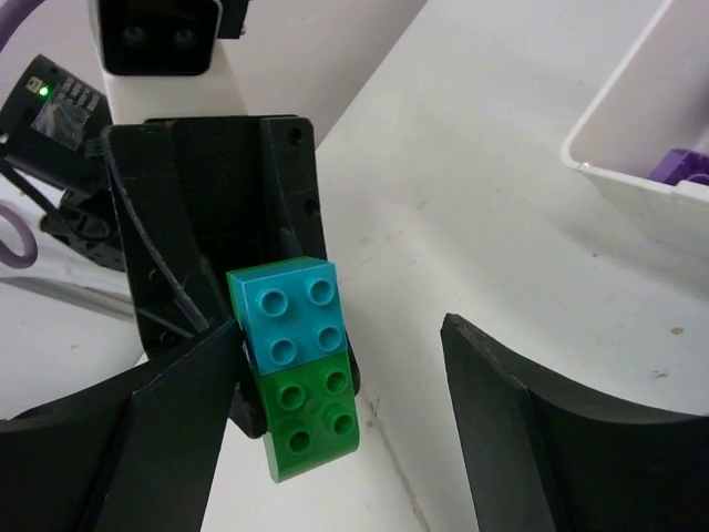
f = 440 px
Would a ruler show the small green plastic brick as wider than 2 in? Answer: no
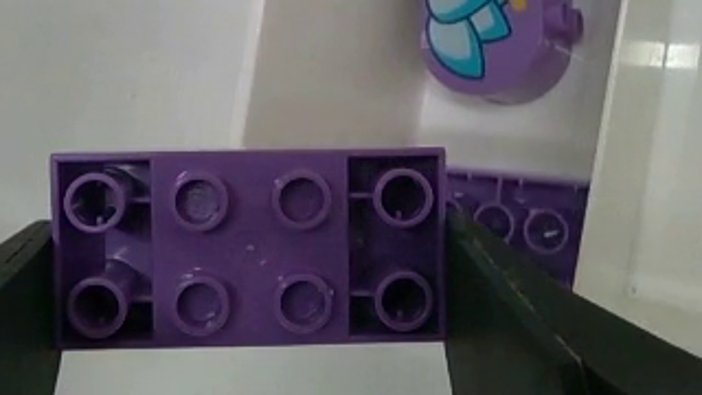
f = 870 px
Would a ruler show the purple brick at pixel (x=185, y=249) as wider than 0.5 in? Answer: yes
